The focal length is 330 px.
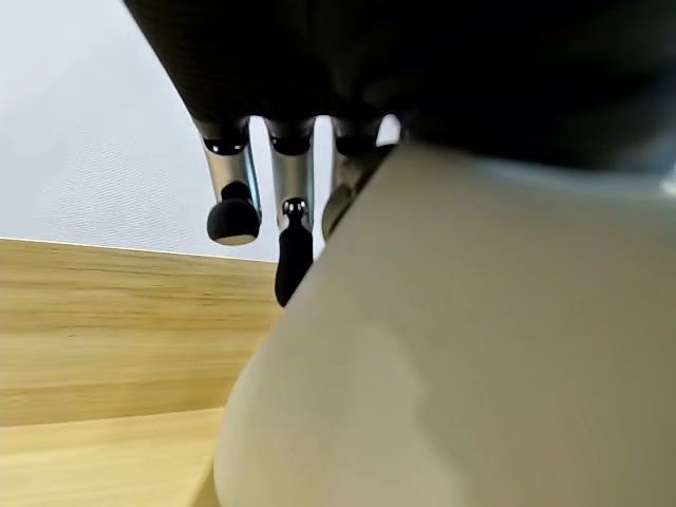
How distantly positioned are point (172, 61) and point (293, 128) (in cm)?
4.6

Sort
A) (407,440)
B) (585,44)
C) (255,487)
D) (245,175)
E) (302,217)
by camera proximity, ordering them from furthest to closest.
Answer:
(302,217)
(245,175)
(407,440)
(255,487)
(585,44)

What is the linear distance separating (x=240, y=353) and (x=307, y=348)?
0.335 ft

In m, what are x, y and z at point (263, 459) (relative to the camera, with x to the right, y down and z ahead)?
(-0.016, 0.037, 0.065)

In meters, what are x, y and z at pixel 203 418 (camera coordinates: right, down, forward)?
(-0.058, 0.060, 0.136)

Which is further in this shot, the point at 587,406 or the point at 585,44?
the point at 587,406

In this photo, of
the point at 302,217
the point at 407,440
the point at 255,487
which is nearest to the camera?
the point at 255,487

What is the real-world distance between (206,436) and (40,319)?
7.7cm

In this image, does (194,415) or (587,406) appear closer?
(587,406)

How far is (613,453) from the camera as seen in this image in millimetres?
66

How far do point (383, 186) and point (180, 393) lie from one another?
0.127 meters

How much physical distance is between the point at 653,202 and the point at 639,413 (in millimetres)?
45

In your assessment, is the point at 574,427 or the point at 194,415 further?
the point at 194,415

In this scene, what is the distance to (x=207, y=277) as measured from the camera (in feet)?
0.500

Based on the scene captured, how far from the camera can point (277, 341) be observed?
2.82 inches

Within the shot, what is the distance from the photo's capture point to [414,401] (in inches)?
3.55

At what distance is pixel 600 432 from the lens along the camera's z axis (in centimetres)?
6.8

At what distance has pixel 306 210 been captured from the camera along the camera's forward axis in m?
0.153

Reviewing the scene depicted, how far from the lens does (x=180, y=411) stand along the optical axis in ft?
0.444

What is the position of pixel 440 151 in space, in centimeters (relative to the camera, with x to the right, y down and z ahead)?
(1.8, -2.3, 6.0)

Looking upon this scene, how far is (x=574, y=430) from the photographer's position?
0.070m

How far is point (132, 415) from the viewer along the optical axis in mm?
132

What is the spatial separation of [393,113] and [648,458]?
0.283 ft
